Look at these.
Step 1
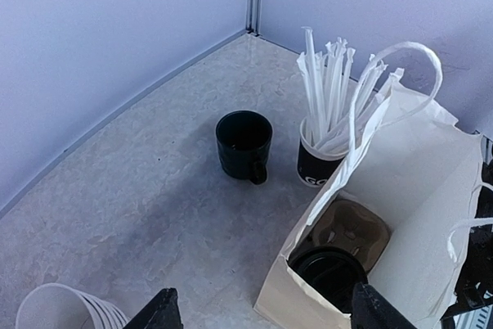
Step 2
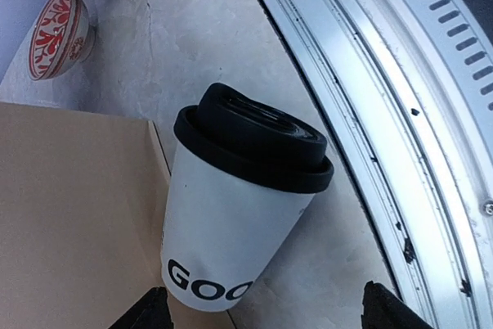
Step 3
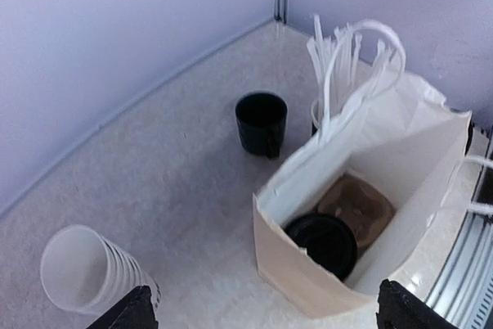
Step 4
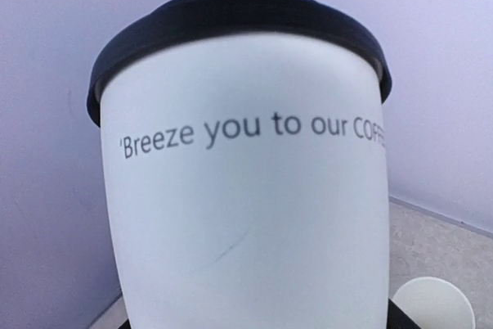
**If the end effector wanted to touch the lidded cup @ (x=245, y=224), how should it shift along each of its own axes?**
4 millimetres left, 55 millimetres up and 23 millimetres back.

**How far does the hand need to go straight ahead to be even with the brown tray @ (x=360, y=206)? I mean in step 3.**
311 millimetres.

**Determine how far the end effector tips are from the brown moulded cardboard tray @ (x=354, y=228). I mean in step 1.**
371 millimetres.

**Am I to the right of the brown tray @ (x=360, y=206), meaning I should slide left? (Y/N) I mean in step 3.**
N.

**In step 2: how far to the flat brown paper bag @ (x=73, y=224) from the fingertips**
118 millimetres.

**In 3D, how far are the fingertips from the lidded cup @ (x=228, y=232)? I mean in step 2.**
50 millimetres.

